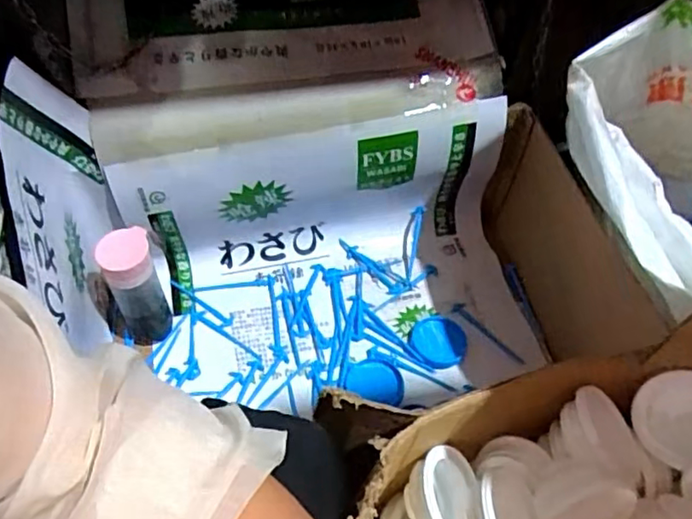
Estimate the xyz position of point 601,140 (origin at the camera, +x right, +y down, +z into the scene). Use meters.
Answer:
(0.284, -0.134, 0.687)

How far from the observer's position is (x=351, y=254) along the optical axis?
95.5cm

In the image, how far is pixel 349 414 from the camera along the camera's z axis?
433mm

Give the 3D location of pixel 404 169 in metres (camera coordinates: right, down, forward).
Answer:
(0.082, -0.130, 0.866)

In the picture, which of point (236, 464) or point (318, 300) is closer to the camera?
point (236, 464)

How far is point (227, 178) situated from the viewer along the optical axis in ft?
2.578

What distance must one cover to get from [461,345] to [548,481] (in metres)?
0.423

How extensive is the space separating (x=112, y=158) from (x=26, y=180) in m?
0.127

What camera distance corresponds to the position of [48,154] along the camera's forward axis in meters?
0.678

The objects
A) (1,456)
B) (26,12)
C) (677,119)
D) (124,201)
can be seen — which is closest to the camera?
(1,456)

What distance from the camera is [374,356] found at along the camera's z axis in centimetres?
85.8

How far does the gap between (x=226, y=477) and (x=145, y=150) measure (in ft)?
1.782

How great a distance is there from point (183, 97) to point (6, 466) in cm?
54.6

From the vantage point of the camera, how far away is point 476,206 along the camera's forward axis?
0.972 m

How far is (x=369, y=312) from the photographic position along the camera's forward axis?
0.910 meters

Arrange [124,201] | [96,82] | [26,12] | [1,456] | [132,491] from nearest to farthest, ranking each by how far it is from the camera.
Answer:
1. [1,456]
2. [132,491]
3. [26,12]
4. [96,82]
5. [124,201]

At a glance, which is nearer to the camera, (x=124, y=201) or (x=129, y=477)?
(x=129, y=477)

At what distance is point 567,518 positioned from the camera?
0.445 metres

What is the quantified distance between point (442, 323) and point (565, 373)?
1.373ft

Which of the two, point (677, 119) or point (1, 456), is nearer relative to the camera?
point (1, 456)

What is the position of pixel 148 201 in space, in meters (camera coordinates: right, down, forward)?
(-0.267, -0.079, 0.786)

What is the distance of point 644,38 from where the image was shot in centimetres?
74.8

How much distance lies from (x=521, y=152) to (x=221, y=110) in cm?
46.2
